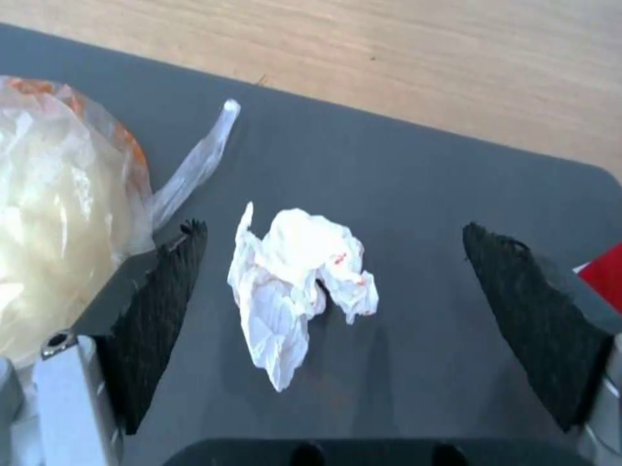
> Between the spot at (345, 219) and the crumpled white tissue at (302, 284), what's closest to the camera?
crumpled white tissue at (302, 284)
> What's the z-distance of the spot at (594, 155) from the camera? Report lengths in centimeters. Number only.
24.9
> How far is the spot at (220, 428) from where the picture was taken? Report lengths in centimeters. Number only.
12.9
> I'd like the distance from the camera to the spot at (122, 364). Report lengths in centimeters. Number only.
7.3
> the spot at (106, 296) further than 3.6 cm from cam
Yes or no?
yes
